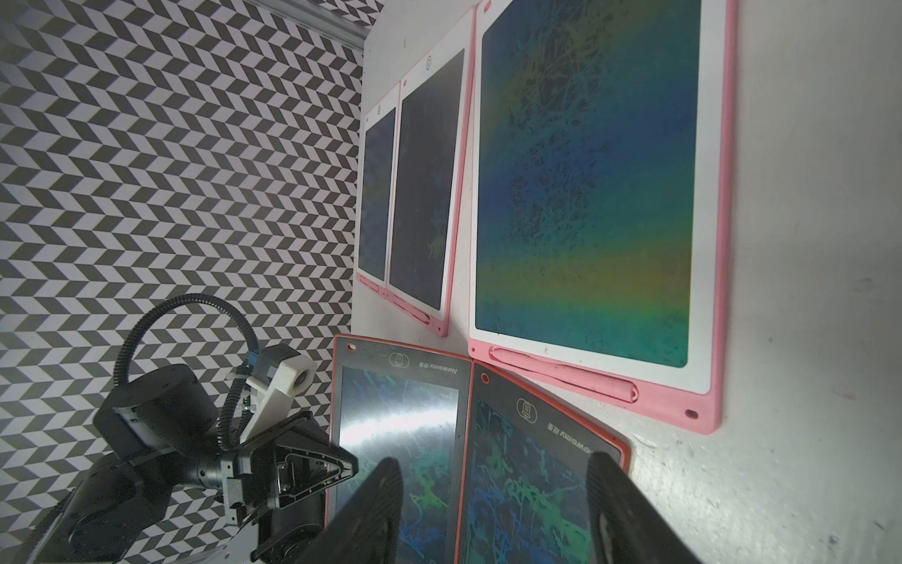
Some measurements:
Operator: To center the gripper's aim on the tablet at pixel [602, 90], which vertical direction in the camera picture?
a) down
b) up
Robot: b)
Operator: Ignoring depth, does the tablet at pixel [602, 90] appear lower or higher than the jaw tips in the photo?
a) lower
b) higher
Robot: b)
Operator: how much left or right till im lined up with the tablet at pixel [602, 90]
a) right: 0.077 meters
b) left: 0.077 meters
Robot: a)
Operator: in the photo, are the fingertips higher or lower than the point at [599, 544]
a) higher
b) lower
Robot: a)
